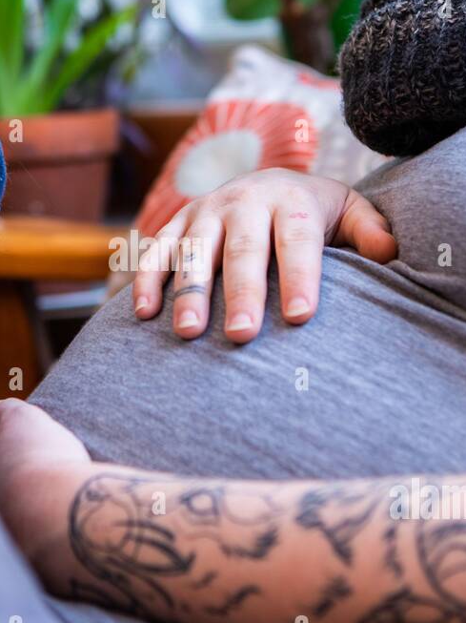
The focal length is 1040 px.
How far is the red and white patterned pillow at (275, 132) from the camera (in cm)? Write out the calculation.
Endpoints: (135, 224), (386, 159)
Physical size ≈ 30.4 cm
Apparent size = √((386 − 135)² + (224 − 159)²) = 259 px
Distance = focal length × physical size ÷ apparent size = 1040 × 30.4 ÷ 259 = 122.1 cm
